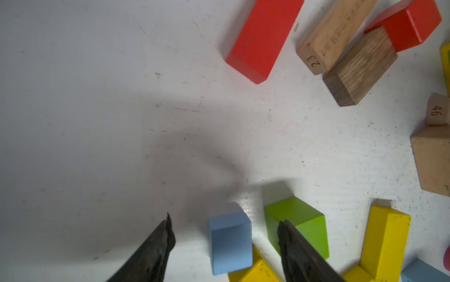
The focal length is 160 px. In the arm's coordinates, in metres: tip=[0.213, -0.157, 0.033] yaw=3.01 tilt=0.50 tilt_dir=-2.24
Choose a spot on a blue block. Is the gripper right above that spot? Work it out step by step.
Blue block: pixel (230, 227)
Spot straight below the gripper: (215, 208)
Offset right in the image: about 0.007 m
Offset up in the image: about -0.006 m
Image right, in the arm's axes = (cos(yaw), sin(yaw)) = (cos(3.01), sin(3.01)) = (-0.991, 0.131)
Image up, in the arm's axes = (-sin(yaw), cos(yaw)) = (-0.131, -0.991)
Move = offset right * image right + offset up * image up = 0.007 * (-0.991, 0.131) + (-0.006) * (-0.131, -0.991) = (-0.006, 0.007) m
New position = tip + move = (0.213, -0.157) + (-0.006, 0.007) = (0.207, -0.150) m
Length of the move = sqrt((-0.006)^2 + 0.007^2) = 0.009 m
Lined up (within 0.02 m)? 0.009 < 0.02, so yes
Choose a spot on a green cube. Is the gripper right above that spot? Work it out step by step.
Green cube: pixel (289, 209)
Spot straight below the gripper: (215, 208)
Offset right in the image: about 0.054 m
Offset up in the image: about -0.001 m
Image right, in the arm's axes = (cos(yaw), sin(yaw)) = (cos(3.01), sin(3.01)) = (-0.991, 0.131)
Image up, in the arm's axes = (-sin(yaw), cos(yaw)) = (-0.131, -0.991)
Move = offset right * image right + offset up * image up = 0.054 * (-0.991, 0.131) + (-0.001) * (-0.131, -0.991) = (-0.053, 0.008) m
New position = tip + move = (0.213, -0.157) + (-0.053, 0.008) = (0.160, -0.149) m
Length of the move = sqrt((-0.053)^2 + 0.008^2) = 0.054 m
Lined up (within 0.02 m)? 0.054 >= 0.02, so no
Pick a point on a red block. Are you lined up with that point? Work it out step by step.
Red block: pixel (252, 57)
Spot straight below the gripper: (215, 208)
Offset right in the image: about 0.021 m
Offset up in the image: about 0.099 m
Image right, in the arm's axes = (cos(yaw), sin(yaw)) = (cos(3.01), sin(3.01)) = (-0.991, 0.131)
Image up, in the arm's axes = (-sin(yaw), cos(yaw)) = (-0.131, -0.991)
Move = offset right * image right + offset up * image up = 0.021 * (-0.991, 0.131) + 0.099 * (-0.131, -0.991) = (-0.034, -0.095) m
New position = tip + move = (0.213, -0.157) + (-0.034, -0.095) = (0.179, -0.252) m
Length of the move = sqrt((-0.034)^2 + (-0.095)^2) = 0.101 m
Lined up (within 0.02 m)? 0.101 >= 0.02, so no
